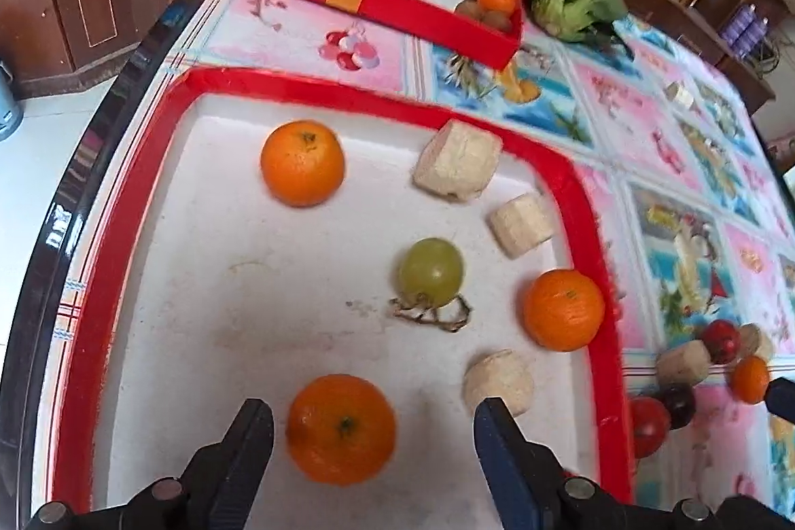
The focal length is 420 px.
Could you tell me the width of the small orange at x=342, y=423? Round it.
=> Approximately 3 cm
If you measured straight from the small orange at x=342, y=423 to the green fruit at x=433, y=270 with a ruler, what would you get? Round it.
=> Approximately 7 cm
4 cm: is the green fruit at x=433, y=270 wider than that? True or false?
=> False
